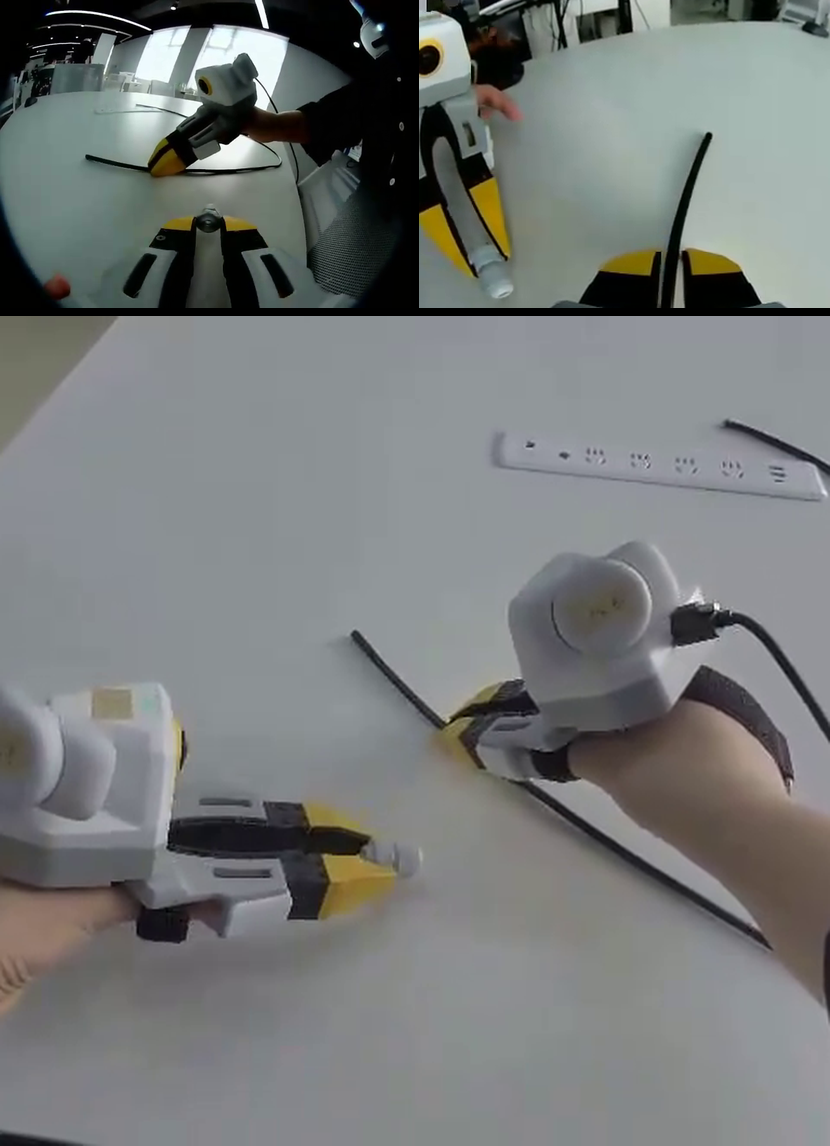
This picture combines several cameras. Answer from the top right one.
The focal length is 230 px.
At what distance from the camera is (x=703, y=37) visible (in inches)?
15.70

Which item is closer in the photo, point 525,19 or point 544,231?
point 544,231

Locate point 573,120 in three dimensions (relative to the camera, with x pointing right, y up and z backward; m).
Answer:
(-0.054, 0.035, -0.237)

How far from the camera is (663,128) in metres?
0.208

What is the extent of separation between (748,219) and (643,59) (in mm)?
286

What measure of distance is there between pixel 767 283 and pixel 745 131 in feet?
0.452

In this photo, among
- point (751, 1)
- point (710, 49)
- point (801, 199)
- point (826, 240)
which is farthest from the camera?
point (751, 1)

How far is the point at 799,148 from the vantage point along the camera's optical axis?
0.163m

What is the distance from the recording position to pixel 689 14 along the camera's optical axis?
10.919 feet

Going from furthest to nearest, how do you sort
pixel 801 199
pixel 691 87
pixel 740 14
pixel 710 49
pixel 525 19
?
pixel 740 14
pixel 525 19
pixel 710 49
pixel 691 87
pixel 801 199

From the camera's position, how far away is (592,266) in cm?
12.7

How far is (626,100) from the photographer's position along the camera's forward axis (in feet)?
0.828

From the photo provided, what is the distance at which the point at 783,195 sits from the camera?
0.136 metres

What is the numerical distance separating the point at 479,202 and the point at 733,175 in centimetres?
17.8

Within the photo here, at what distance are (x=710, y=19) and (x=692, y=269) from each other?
3.905 metres

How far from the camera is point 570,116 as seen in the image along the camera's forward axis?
244mm

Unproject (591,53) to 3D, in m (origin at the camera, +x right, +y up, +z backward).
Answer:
(-0.065, 0.180, -0.386)

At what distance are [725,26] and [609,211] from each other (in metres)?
0.528

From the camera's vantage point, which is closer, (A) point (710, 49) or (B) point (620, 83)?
(B) point (620, 83)

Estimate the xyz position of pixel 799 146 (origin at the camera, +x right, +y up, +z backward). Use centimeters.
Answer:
(15.7, 0.5, -16.5)

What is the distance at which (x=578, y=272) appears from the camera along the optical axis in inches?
4.92

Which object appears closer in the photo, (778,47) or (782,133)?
(782,133)

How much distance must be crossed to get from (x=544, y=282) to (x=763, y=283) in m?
0.130
